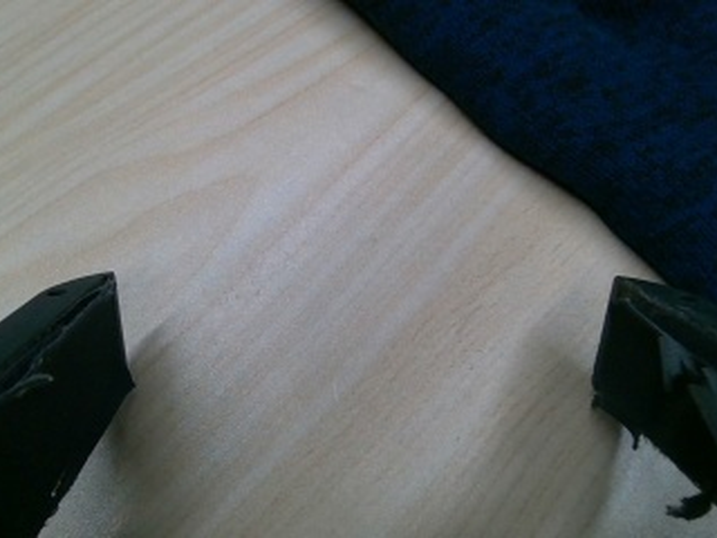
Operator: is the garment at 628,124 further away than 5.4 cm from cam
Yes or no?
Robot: Yes.
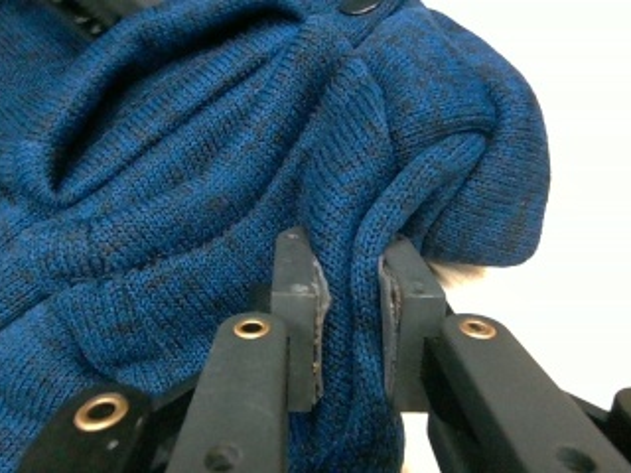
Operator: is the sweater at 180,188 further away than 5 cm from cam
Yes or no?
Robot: Yes.
